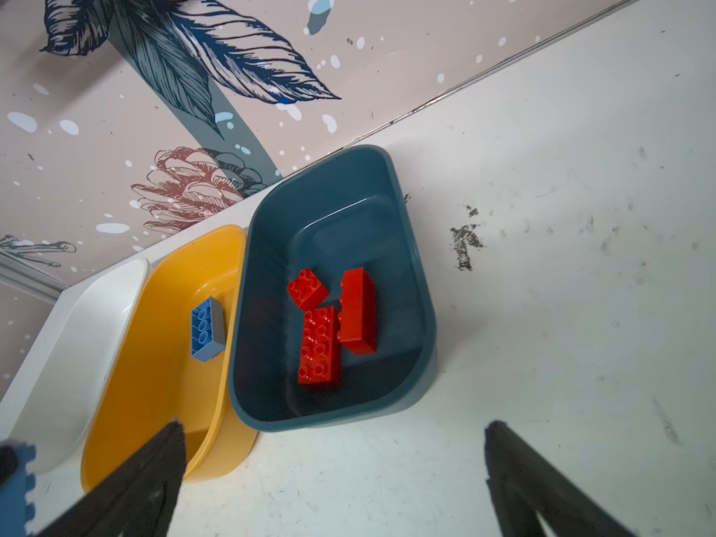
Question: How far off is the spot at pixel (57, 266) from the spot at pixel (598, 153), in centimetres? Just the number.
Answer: 95.0

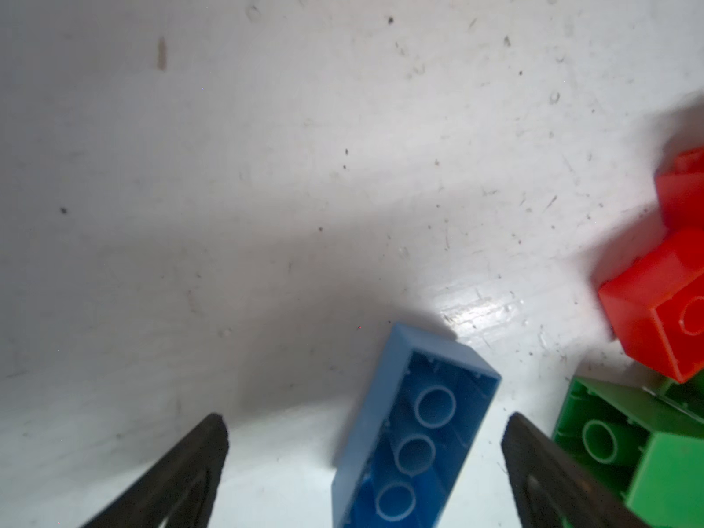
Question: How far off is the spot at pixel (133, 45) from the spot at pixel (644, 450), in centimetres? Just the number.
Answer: 19.2

